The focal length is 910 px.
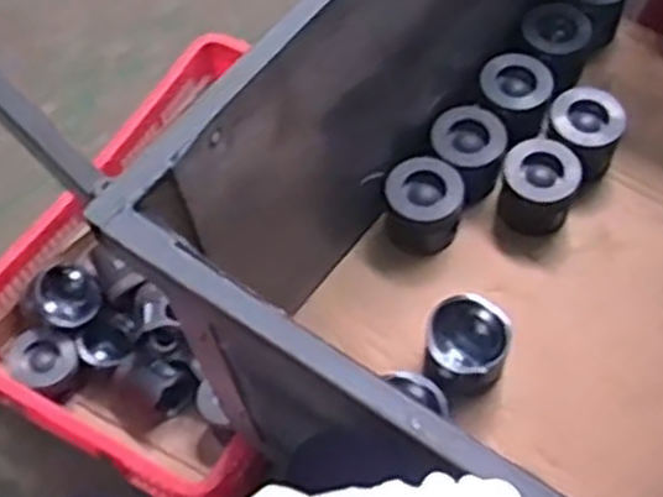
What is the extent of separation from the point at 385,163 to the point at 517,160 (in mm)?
148

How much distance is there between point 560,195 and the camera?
99.7 cm

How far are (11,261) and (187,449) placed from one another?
0.330m

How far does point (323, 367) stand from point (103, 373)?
0.729 meters

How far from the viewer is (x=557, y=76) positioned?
43.11 inches

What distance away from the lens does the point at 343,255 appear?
3.316ft

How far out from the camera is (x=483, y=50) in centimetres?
104.1

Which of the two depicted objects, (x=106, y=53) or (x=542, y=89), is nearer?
(x=542, y=89)

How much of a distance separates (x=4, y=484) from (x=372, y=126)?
2.271 ft

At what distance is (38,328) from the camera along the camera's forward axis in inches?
47.77

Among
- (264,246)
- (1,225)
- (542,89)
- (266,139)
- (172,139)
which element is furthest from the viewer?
(1,225)

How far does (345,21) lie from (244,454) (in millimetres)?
539

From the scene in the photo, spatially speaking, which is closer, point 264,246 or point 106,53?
point 264,246

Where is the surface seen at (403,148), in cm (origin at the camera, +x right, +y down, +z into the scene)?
(8.1, -11.2, 102.3)

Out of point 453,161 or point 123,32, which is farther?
point 123,32

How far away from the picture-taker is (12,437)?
4.253 ft

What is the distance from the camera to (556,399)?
97.3 cm

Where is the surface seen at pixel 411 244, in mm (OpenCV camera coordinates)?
(91, -5, 1043)

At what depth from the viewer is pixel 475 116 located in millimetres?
1048

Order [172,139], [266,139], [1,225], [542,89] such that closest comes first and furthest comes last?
[172,139] → [266,139] → [542,89] → [1,225]

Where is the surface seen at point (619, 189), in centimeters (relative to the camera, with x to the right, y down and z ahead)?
(34.1, -7.0, 107.0)

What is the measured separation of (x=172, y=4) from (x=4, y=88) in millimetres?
1086

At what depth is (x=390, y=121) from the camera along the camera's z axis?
1.009m
